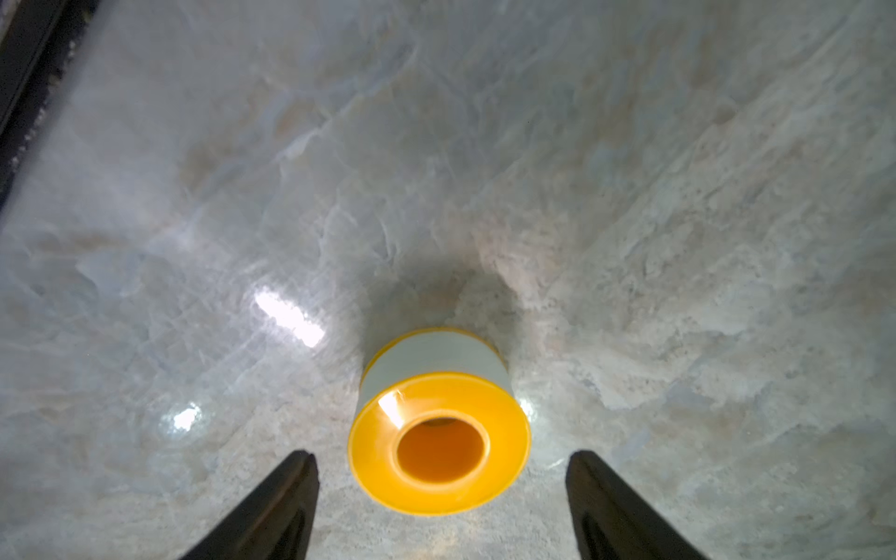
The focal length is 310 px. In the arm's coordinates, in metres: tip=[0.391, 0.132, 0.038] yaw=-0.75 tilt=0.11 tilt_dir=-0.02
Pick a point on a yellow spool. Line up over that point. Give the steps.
Yellow spool: pixel (424, 456)
Spot straight below the gripper: (438, 413)
Error right in the image: about -0.005 m
Error up in the image: about -0.009 m
Image right, in the arm's axes = (cos(yaw), sin(yaw)) = (cos(-0.75), sin(-0.75)) = (0.732, -0.682)
Image up, in the arm's axes = (-sin(yaw), cos(yaw)) = (0.682, 0.732)
Move = error right * image right + error up * image up = -0.005 * (0.732, -0.682) + (-0.009) * (0.682, 0.732) = (-0.010, -0.003) m
Target = tip + move = (0.391, 0.132) + (-0.010, -0.003) = (0.381, 0.129) m
Length of the move = sqrt((-0.010)^2 + (-0.003)^2) = 0.010 m
Lined up already (within 0.02 m)? 0.010 < 0.02, so yes
